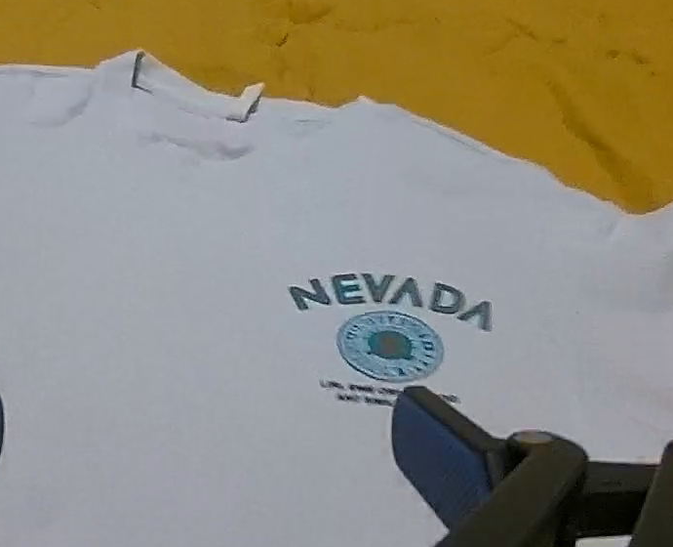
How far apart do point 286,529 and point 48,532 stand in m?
0.08

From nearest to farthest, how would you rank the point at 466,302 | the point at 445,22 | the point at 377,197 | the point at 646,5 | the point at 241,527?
the point at 241,527 < the point at 466,302 < the point at 377,197 < the point at 445,22 < the point at 646,5

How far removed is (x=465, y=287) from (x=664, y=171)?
215 millimetres

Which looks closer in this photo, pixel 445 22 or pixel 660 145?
pixel 660 145

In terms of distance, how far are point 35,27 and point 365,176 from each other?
0.30 m

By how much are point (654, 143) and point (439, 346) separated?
0.937 ft

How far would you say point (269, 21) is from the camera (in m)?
0.57

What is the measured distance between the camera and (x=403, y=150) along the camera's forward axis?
44.1 cm

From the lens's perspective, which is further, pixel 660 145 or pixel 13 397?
pixel 660 145

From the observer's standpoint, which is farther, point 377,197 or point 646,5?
point 646,5

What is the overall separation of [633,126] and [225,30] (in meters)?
0.33

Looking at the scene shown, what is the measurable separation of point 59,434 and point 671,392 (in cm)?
26.6

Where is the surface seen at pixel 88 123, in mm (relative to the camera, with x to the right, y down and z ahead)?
(-151, -92, 423)

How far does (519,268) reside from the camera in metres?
0.38

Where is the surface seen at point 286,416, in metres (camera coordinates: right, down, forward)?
(-0.019, 0.056, 0.281)

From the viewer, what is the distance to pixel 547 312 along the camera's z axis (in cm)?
35.1

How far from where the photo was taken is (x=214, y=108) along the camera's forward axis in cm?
45.6

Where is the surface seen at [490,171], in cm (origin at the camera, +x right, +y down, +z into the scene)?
(9.6, -6.1, 43.9)

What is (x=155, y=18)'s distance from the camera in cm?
55.3

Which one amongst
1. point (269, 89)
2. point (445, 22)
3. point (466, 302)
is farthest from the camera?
point (445, 22)

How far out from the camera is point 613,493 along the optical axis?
0.09 m

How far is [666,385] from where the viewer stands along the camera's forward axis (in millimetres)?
317

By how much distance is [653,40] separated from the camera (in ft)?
2.20
